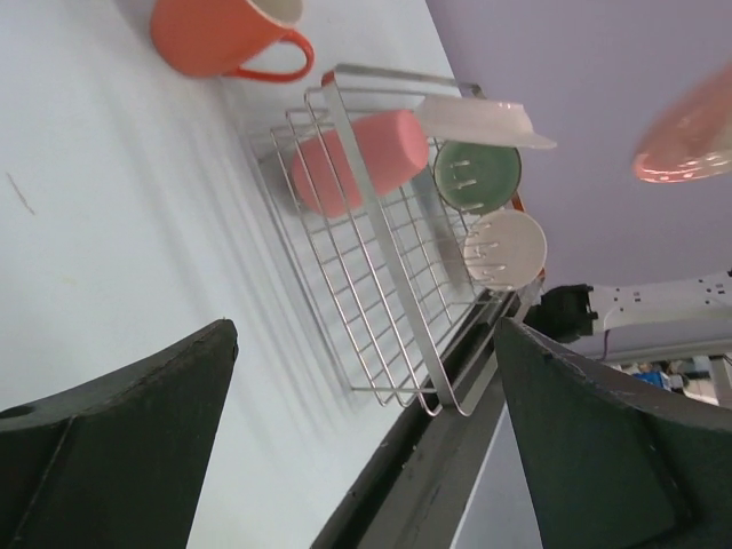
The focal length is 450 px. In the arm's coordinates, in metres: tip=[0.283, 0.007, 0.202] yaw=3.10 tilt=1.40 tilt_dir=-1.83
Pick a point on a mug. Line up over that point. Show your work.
Mug: at (204, 37)
Spot straight below the gripper: (114, 393)
Error right in the image ≈ -0.016 m (as if seen from straight overhead; perspective puts the point's pixel right of the landing spot)
Error up in the image ≈ 0.239 m
Image right, in the arm's axes = (cos(yaw), sin(yaw)) = (cos(3.10), sin(3.10)) = (-0.999, 0.042)
Image up, in the arm's axes = (-sin(yaw), cos(yaw)) = (-0.042, -0.999)
Move = error right × image right + error up × image up = -0.016 × (-0.999, 0.042) + 0.239 × (-0.042, -0.999) = (0.006, -0.239) m
Target = tip + move = (0.283, 0.007) + (0.006, -0.239) = (0.289, -0.232) m
Length of the move = √(0.006² + (-0.239)²) = 0.239 m
Already lined up (within 0.02 m)? 0.239 ≥ 0.02, so no
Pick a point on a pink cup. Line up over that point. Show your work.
Pink cup: at (392, 140)
Spot straight below the gripper: (114, 393)
Error right in the image ≈ 0.116 m
Error up in the image ≈ 0.197 m
Image right, in the arm's axes = (cos(yaw), sin(yaw)) = (cos(3.10), sin(3.10)) = (-0.999, 0.042)
Image up, in the arm's axes = (-sin(yaw), cos(yaw)) = (-0.042, -0.999)
Move = error right × image right + error up × image up = 0.116 × (-0.999, 0.042) + 0.197 × (-0.042, -0.999) = (-0.124, -0.192) m
Target = tip + move = (0.283, 0.007) + (-0.124, -0.192) = (0.159, -0.185) m
Length of the move = √((-0.124)² + (-0.192)²) = 0.229 m
Already lined up (within 0.02 m)? 0.229 ≥ 0.02, so no
